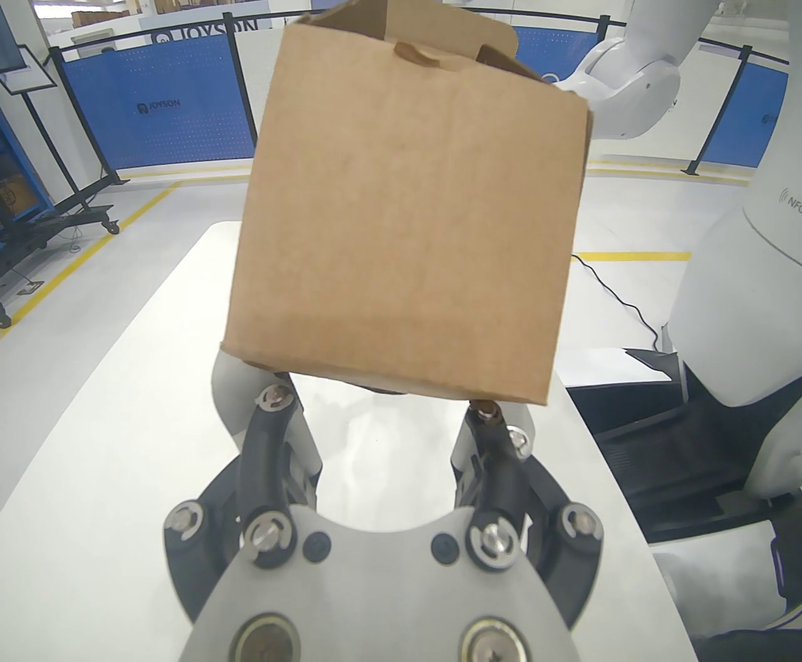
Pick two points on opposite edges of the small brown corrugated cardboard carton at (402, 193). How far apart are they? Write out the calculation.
Actual size: about 8.8 cm
Edge pixels: (252, 169), (574, 221)
Size in the image = sqrt((574 - 252)^2 + (221 - 169)^2) = 326 px
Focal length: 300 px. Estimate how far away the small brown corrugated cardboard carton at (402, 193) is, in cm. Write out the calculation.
Depth = focal length * actual size / size in the image = 300 * 8.8 / 326 = 8.1 cm
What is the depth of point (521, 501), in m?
0.070
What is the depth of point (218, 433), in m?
0.314
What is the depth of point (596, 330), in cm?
130.3
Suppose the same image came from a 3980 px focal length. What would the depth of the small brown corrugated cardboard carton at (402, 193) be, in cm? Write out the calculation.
Depth = focal length * actual size / size in the image = 3980 * 8.8 / 326 = 107.4 cm
